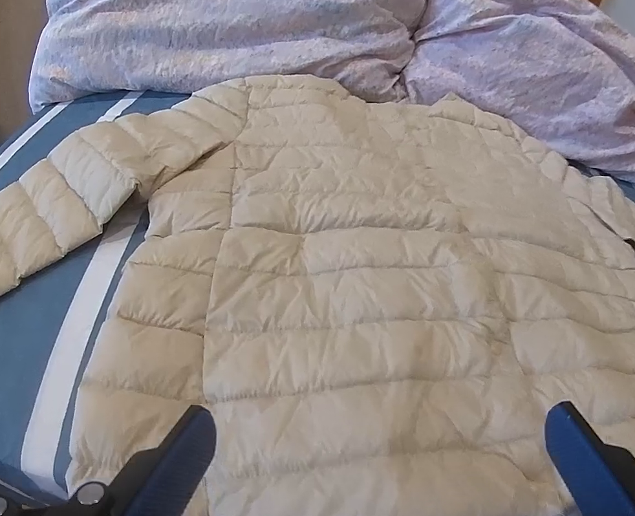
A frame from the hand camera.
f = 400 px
### I need to know which of the cream quilted puffer jacket located at <385, 291> and the lilac duvet located at <255, 0> is farther from the camera.
[1] the cream quilted puffer jacket [2] the lilac duvet
[2] the lilac duvet

### Pick the nearer of the spot at pixel <601, 210> and the spot at pixel <79, 103>.
[1] the spot at pixel <79, 103> [2] the spot at pixel <601, 210>
[2] the spot at pixel <601, 210>

### Is the spot at pixel <437, 496> nearer the camera than the spot at pixel <449, 379>, or is it the reverse?
[1] the spot at pixel <437, 496> [2] the spot at pixel <449, 379>
[1] the spot at pixel <437, 496>

### Guess how far the spot at pixel <263, 367> is from the lens.
[1] 332mm [2] 100mm [3] 149mm [4] 223mm
[4] 223mm

### Measure the lilac duvet located at <255, 0> to the cream quilted puffer jacket located at <385, 291>, straight line.
[1] 1014mm [2] 485mm
[2] 485mm

### distance camera the spot at pixel <435, 456>
[1] 261mm [2] 184mm
[2] 184mm

